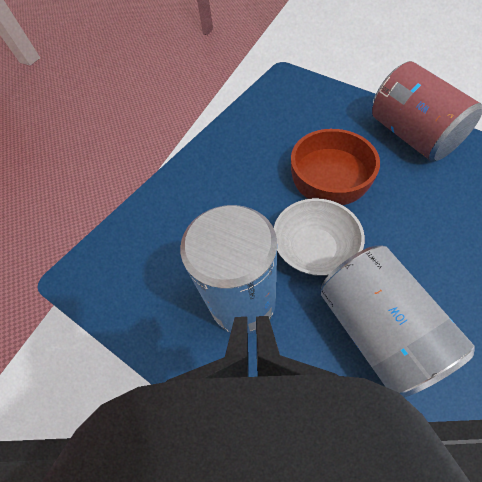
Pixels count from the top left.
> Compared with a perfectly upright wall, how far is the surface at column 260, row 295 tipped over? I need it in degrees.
about 0 deg
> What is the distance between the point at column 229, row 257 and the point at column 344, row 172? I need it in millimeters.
about 255 millimeters
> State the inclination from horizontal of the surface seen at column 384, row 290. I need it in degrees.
about 11 deg
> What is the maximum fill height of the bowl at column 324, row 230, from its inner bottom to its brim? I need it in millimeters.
about 23 millimeters
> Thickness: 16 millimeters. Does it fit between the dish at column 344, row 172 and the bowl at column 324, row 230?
nope
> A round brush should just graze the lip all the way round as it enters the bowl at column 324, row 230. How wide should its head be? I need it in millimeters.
about 89 millimeters
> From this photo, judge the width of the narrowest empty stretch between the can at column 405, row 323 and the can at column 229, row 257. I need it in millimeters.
about 41 millimeters
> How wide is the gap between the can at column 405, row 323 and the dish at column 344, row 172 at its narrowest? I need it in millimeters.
about 87 millimeters
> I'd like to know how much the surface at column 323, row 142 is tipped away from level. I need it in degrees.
about 82 deg
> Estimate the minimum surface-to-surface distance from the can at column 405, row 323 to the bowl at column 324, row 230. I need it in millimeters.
about 6 millimeters
